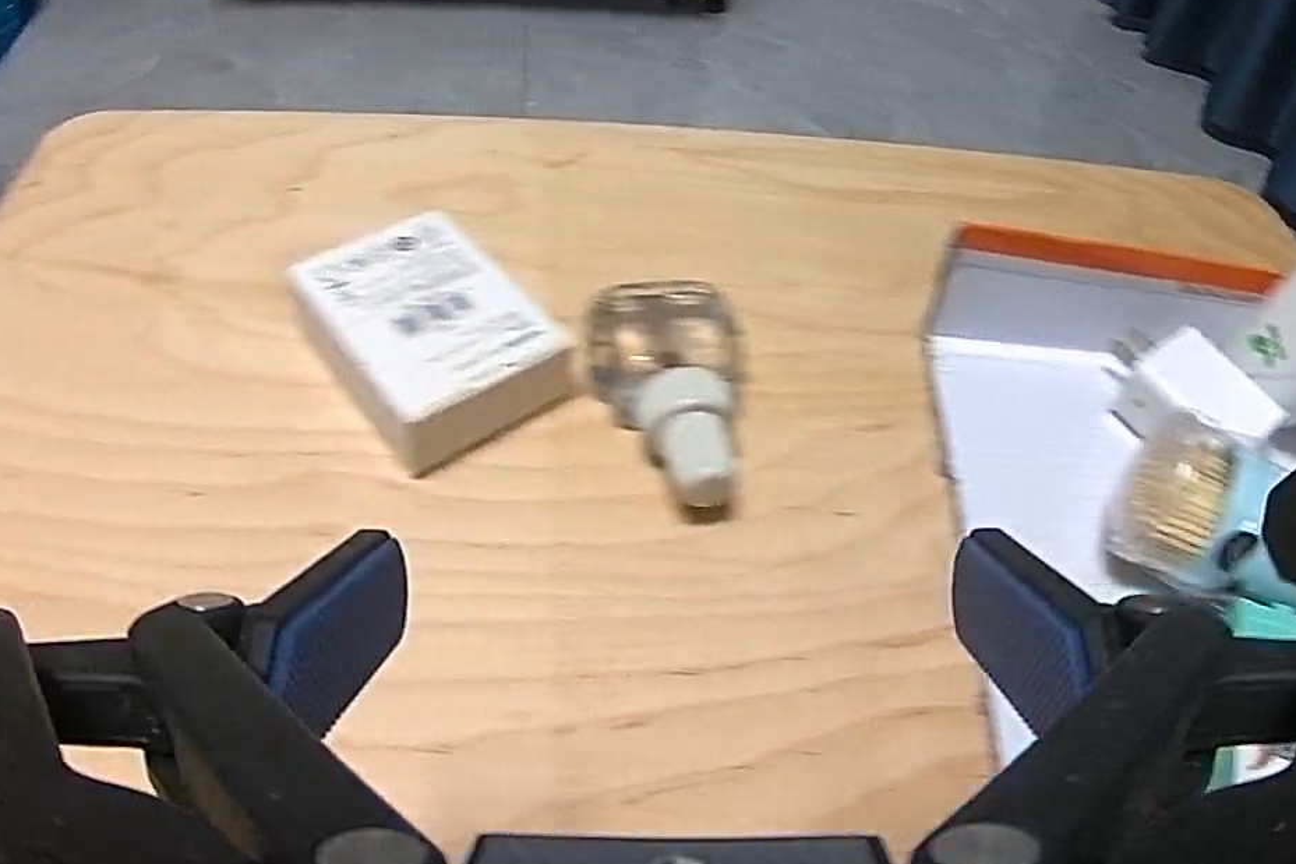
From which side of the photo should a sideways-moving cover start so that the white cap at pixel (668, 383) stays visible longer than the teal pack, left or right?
right
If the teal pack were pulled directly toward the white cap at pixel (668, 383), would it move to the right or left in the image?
left
